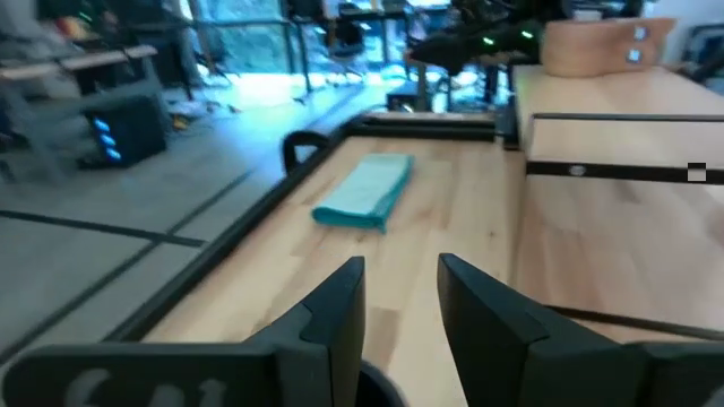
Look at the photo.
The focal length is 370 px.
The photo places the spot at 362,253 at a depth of 43 centimetres.
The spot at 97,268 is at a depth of 181 centimetres.
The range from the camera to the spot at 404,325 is 33 centimetres.
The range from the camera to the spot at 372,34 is 454 centimetres.
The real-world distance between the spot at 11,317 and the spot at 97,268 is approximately 35 centimetres.
